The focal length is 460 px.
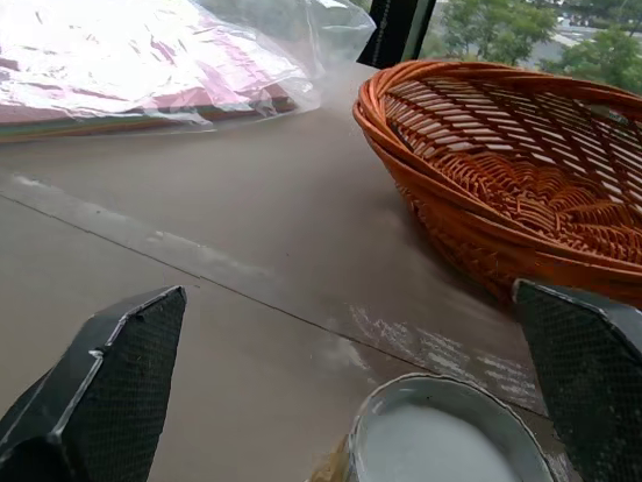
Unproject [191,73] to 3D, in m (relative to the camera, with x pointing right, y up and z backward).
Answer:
(-0.105, 0.135, -0.367)

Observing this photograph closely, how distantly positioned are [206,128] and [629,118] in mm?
308

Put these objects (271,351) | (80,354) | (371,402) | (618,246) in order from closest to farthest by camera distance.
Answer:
(80,354) → (371,402) → (271,351) → (618,246)

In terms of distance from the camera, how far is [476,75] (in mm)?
355

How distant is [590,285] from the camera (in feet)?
0.599

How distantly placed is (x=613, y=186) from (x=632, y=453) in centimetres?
33.2

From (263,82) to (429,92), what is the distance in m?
0.137

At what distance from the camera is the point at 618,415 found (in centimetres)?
6.9

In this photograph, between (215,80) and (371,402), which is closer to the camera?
(371,402)

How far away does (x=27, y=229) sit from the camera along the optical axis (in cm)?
23.9

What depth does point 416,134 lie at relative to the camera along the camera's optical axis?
350 mm

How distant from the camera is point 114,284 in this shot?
8.69 inches

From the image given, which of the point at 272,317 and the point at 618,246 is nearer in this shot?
the point at 272,317

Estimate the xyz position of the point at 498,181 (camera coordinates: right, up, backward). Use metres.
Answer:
(0.132, 0.045, -0.346)

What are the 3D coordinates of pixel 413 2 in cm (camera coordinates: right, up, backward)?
(16.6, 42.9, -83.0)

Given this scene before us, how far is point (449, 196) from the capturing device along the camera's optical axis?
20.8cm

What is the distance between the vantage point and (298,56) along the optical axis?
1.367 feet

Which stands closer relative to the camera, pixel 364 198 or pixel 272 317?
pixel 272 317

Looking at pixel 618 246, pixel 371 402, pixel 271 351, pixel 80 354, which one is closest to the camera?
pixel 80 354

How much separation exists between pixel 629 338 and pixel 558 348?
0.057 ft

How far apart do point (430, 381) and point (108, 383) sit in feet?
0.266

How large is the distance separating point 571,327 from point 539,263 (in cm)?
11.7

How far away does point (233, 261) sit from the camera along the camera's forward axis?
0.809 ft
